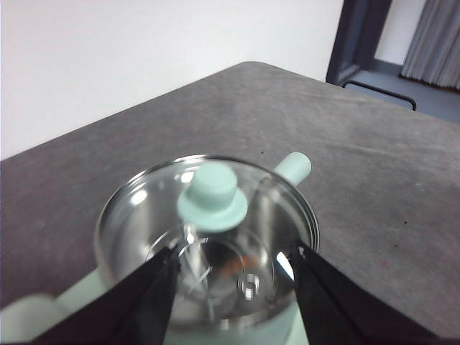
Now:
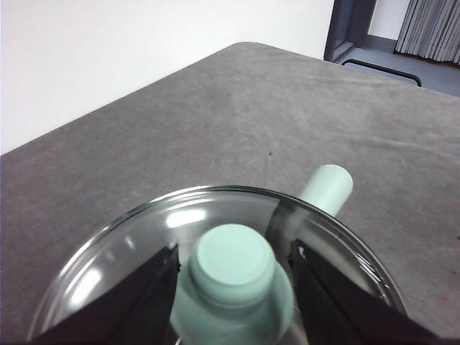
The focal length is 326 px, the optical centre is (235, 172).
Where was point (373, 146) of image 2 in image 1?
[348, 151]
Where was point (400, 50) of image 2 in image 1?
[406, 75]
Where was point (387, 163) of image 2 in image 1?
[357, 165]
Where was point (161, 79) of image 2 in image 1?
[177, 89]
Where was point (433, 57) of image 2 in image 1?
[436, 83]
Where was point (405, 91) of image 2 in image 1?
[384, 109]
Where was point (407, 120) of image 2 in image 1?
[381, 132]
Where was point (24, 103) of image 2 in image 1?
[68, 102]
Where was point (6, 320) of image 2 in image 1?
[54, 254]
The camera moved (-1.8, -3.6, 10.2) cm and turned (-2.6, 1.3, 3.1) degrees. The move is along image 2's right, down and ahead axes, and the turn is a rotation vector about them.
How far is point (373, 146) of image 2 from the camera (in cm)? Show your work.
Match in image 1: (348, 151)
Lens distortion: small
Corrected for the turn = (348, 151) rotated by (2.6, -1.3, -3.1) degrees = (339, 130)
Shift in x = 339 − 373 = -34 px
Pixels from centre = 339 − 235 = 104 px
Depth = (focal length × move right − pixels from centre × move ahead) ÷ shift = (326 × (-1.8) − 104 × 10.2) ÷ (-34) = (-586.8 − 1060.8) ÷ (-34) = -1647.6 ÷ (-34) = 48.5 cm
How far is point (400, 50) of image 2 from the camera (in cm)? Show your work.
Match in image 1: (406, 75)
Lens distortion: small
Corrected for the turn = (406, 75) rotated by (2.6, -1.3, -3.1) degrees = (393, 51)
Shift in x = 393 − 400 = -7 px, too small to triangulate
Estimated depth ≈ 285.1 cm
